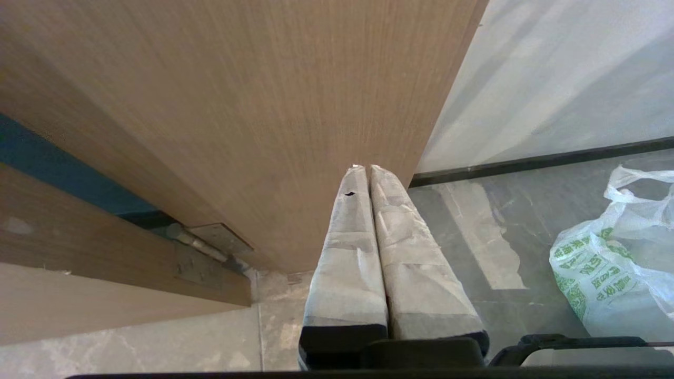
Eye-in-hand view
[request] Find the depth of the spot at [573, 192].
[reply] 29.5 in
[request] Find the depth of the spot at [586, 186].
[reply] 29.7 in
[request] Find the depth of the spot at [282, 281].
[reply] 26.8 in
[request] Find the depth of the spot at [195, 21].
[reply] 5.0 in
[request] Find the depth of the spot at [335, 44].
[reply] 5.8 in
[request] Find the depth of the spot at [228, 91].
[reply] 6.6 in
